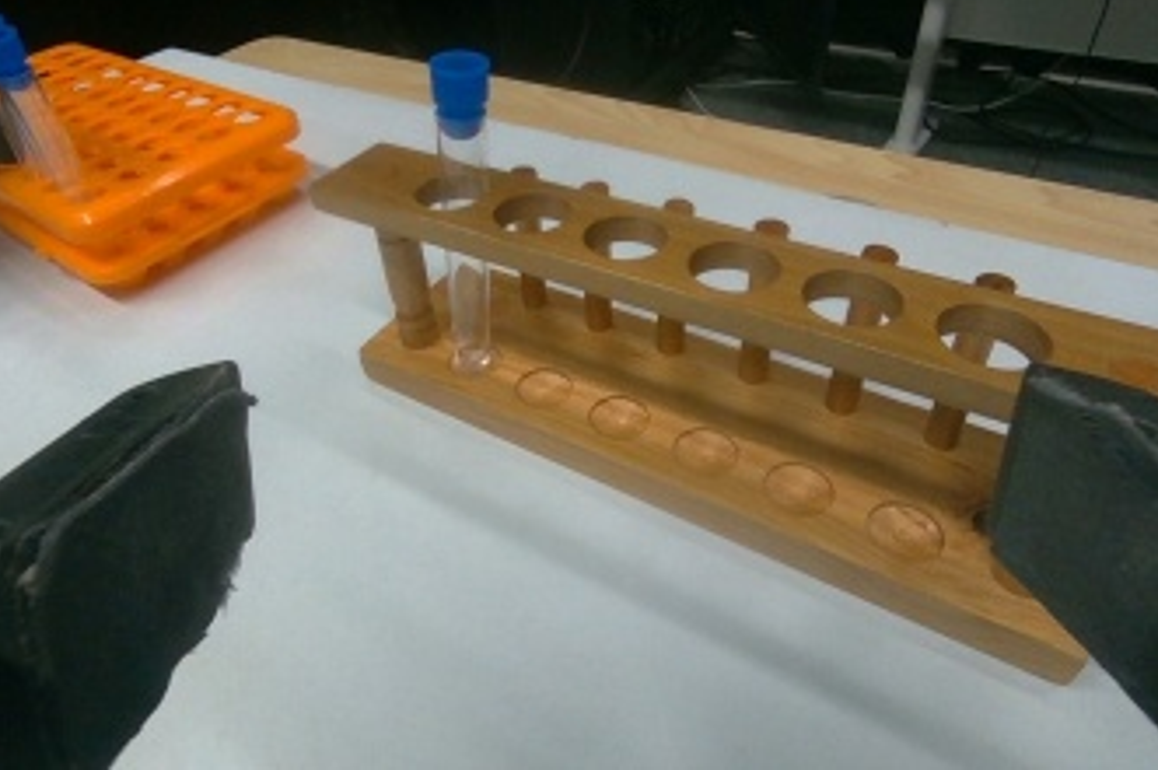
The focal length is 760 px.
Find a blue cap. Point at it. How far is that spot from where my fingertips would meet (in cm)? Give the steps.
Where the fingertips would meet: pixel (600, 393), depth ≈ 11.2 cm
Blue cap: pixel (456, 68), depth ≈ 20.1 cm
Forward = object depth - fingertip depth = 20.1 - 11.2 = 8.9 cm
Right of the fingertips ≈ -3.1 cm
Down from the fingertips ≈ -8.1 cm
Straight-line distance = √(forward² + right² + down²) = √(8.9² + (-3.1)² + (-8.1)²) = 12.4 cm
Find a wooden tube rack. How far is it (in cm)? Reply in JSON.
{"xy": [683, 299], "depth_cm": 18.5}
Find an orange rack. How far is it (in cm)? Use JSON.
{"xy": [190, 166], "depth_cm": 34.8}
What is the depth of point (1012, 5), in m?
1.405
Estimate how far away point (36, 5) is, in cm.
111.1
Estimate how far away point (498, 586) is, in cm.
22.4
